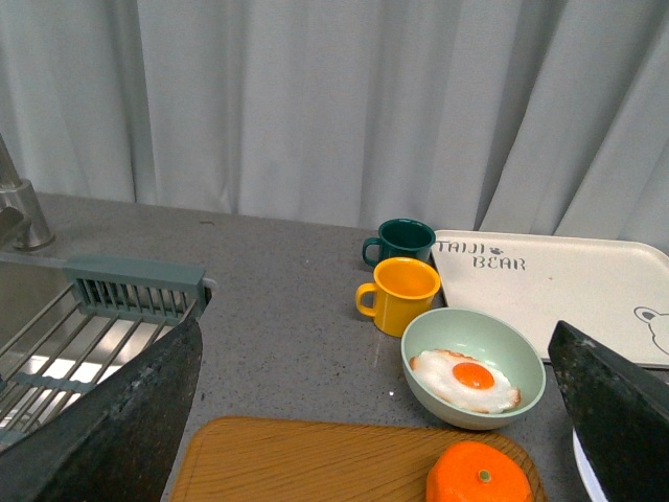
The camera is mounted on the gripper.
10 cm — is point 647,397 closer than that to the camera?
Yes.

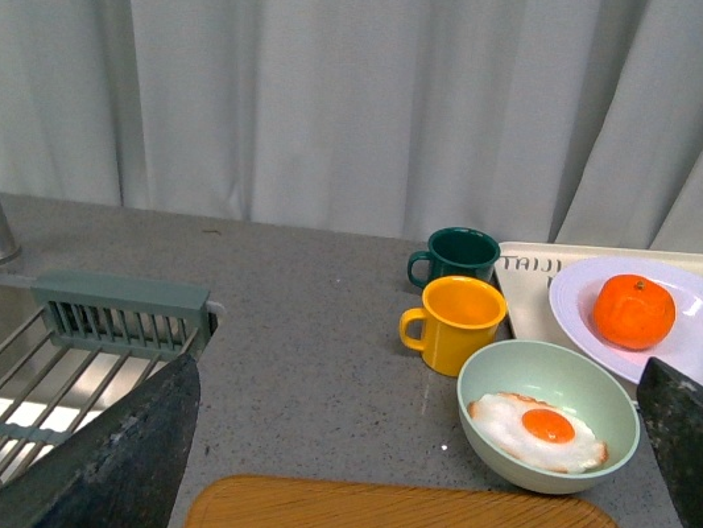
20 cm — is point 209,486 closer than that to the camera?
No.

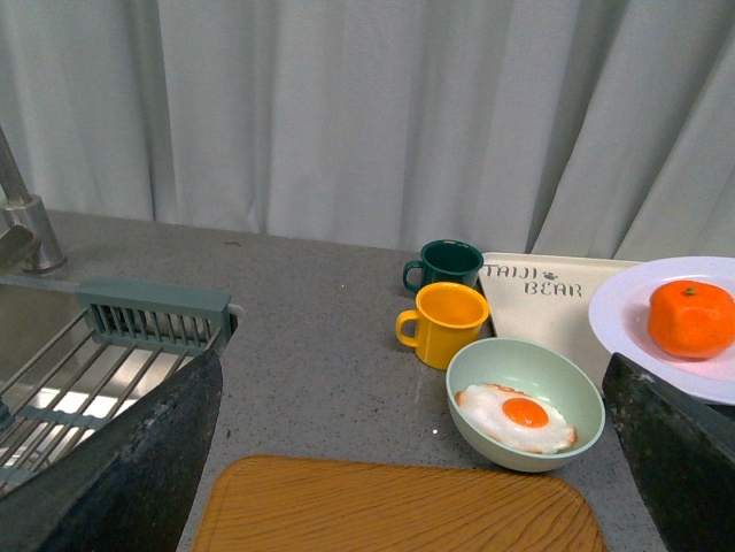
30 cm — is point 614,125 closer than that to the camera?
No.

